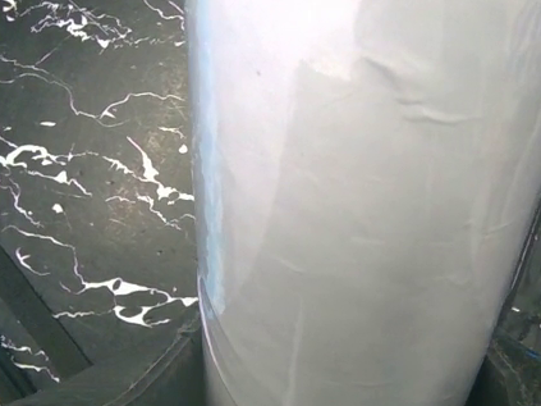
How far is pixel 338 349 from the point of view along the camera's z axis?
0.081m

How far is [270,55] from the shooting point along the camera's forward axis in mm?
68

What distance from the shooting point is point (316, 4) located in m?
0.064

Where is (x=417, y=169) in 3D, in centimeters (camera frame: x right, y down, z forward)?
(1.9, -0.4, 6.9)

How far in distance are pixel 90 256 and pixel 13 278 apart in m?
0.051

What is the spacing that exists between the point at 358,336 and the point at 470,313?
1.8cm

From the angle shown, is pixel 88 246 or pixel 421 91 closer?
pixel 421 91

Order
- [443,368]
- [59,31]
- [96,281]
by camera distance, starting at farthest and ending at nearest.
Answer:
[59,31]
[96,281]
[443,368]

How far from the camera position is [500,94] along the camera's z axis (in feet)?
0.214

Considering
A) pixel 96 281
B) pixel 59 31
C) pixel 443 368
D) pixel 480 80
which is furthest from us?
pixel 59 31

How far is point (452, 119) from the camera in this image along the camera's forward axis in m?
0.066

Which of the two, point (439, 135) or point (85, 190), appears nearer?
point (439, 135)

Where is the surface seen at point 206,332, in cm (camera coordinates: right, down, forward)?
(-1.2, 2.4, 10.5)

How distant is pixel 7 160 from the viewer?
0.397 metres

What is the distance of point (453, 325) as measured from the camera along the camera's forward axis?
8.1 cm

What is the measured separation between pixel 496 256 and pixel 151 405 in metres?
0.057

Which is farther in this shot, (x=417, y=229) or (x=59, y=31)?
(x=59, y=31)

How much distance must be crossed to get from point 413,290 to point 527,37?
0.036 meters

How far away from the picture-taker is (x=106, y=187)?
0.381 meters

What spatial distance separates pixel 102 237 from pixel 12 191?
0.233 feet

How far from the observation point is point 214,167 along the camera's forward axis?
0.081 meters

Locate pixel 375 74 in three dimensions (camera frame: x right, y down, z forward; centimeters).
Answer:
(1.2, -1.5, 6.5)

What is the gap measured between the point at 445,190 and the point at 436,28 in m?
0.020
